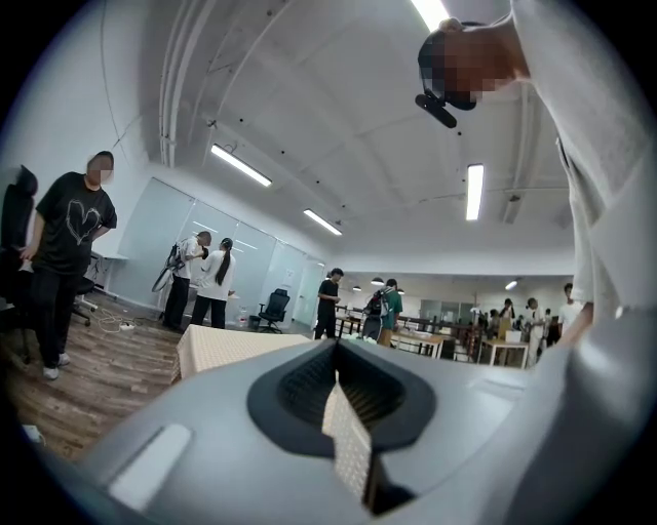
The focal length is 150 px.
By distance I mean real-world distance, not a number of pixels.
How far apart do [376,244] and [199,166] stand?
4.916 meters

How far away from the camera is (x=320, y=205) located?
4203 millimetres

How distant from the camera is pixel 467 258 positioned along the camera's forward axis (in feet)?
9.591

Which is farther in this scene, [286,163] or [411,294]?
[411,294]

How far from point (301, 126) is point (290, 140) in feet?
1.361

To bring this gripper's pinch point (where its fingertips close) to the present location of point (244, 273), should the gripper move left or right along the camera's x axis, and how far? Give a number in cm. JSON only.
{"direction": "left", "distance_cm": 199.6}

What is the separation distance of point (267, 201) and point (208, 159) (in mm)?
1737

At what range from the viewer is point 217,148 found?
5.745 ft

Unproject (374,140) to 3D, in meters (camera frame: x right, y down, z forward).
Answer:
(0.713, -2.069, 2.196)

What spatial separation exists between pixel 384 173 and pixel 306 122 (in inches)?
69.89

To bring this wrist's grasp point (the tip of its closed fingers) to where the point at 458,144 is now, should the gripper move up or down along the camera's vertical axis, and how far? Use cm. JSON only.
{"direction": "up", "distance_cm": 192.4}

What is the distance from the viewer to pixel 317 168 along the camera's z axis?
3.068 meters

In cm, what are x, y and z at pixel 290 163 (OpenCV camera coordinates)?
(-91.3, -213.9, 296.1)

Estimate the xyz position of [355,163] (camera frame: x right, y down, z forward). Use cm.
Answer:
(46.6, -196.5, 275.8)

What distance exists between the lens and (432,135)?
5.827 ft

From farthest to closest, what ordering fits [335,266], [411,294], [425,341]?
[411,294] → [335,266] → [425,341]

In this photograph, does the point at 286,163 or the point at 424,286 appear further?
the point at 424,286

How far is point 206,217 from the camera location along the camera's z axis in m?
2.646

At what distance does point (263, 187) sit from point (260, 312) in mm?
3129

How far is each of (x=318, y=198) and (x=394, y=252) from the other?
8.155 feet

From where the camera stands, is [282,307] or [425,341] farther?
[282,307]

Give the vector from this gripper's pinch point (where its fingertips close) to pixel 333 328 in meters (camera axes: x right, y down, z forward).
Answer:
(0.010, 1.280, 2.841)

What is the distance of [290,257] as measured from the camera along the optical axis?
164.33 inches

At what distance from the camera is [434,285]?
5912 millimetres

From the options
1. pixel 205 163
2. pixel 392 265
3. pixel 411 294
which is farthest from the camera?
pixel 411 294

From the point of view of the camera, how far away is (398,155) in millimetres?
2342

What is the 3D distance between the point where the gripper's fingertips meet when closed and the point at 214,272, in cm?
244.8
